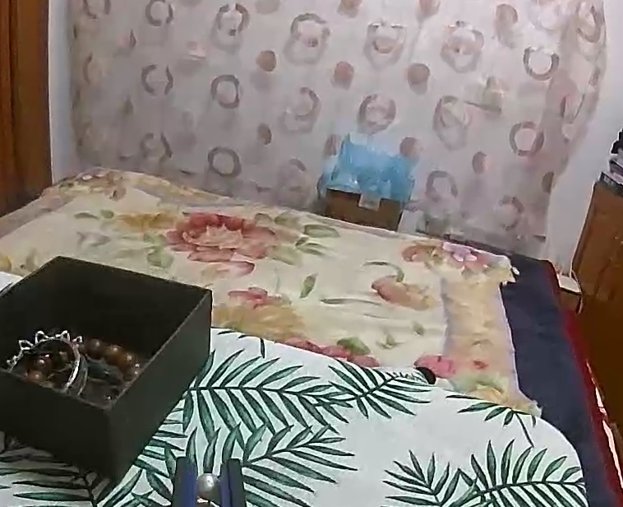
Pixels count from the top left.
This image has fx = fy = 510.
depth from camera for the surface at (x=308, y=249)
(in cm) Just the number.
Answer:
128
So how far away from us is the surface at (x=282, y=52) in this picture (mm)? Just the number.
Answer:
2017
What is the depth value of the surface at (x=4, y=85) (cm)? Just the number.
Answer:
119
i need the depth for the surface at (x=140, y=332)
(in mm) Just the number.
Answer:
339
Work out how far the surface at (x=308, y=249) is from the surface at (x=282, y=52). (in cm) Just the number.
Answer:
112
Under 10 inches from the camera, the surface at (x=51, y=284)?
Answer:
no
